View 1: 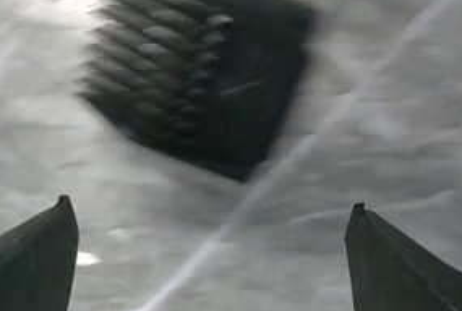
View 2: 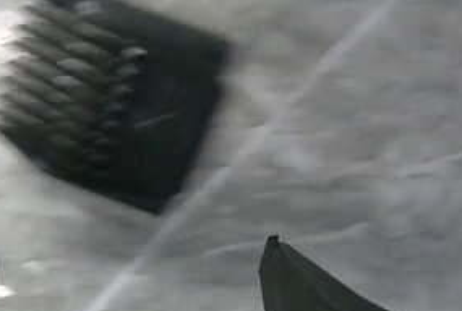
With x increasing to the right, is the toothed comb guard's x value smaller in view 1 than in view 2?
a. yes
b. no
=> b.
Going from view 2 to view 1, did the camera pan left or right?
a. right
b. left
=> b.
